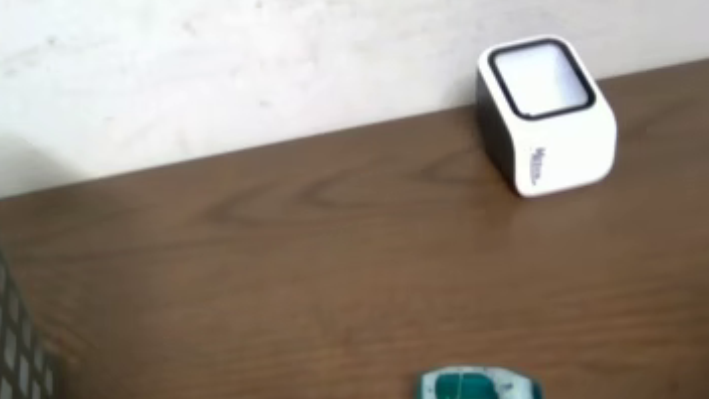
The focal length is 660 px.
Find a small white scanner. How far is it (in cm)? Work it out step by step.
Pixel: (544, 115)
Endpoints: (526, 38), (563, 189)
Apparent size = sqrt((563 - 526)^2 + (189 - 38)^2) = 155 px
True size: about 13.6 cm
Depth = focal length * true size / apparent size = 660 * 13.6 / 155 = 57.9 cm
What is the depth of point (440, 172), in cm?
60.1
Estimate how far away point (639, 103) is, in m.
0.632
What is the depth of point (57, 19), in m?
0.567
